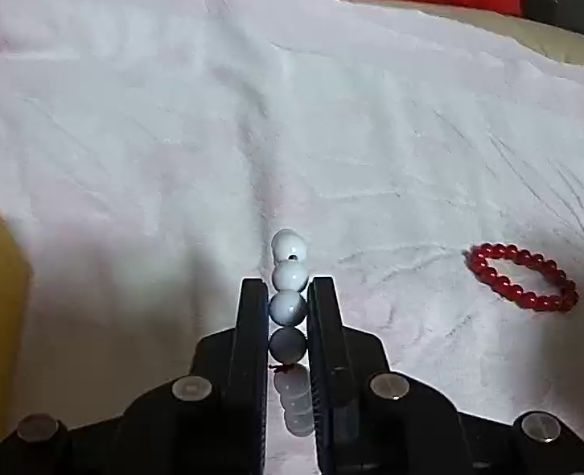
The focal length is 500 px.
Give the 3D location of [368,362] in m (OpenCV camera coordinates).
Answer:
(0.015, 0.024, 0.092)

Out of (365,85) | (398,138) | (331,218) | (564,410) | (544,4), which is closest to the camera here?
(564,410)

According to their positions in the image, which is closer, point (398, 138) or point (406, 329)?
point (406, 329)

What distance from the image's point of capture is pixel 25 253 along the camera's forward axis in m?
0.27

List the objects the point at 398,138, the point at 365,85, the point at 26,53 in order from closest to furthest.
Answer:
the point at 398,138 < the point at 365,85 < the point at 26,53

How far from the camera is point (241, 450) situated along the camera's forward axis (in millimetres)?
73

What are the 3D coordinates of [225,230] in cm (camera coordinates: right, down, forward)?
(-3.9, -0.4, 29.3)

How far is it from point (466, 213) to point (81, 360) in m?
0.25

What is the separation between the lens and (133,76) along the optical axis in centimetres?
41.7

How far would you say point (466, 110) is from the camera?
0.40m

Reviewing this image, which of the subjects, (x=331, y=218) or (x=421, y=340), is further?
(x=331, y=218)

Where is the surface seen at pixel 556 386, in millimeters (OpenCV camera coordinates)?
(142, 85, 232)

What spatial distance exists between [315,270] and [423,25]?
39.6 cm

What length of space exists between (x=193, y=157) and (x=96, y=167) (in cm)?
7.0

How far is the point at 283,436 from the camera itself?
8.43 inches

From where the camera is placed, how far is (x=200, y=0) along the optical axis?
47.1cm

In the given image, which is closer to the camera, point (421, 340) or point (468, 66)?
point (421, 340)

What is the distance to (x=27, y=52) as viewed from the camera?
0.46m

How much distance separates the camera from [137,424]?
0.07 m

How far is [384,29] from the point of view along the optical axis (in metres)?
0.51

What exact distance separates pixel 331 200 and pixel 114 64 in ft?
0.89

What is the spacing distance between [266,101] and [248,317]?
1.033 feet
